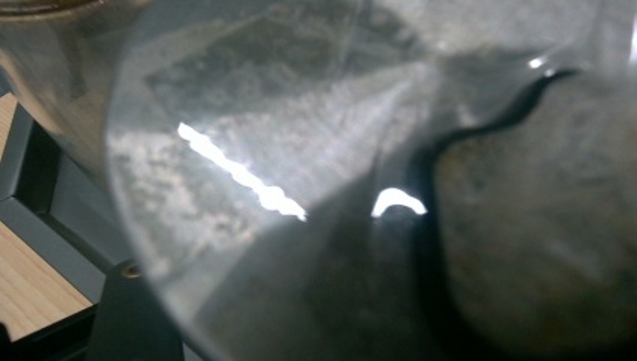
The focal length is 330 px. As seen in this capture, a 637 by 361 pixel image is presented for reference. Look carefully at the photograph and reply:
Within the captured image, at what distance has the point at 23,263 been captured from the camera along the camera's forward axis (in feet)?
0.833
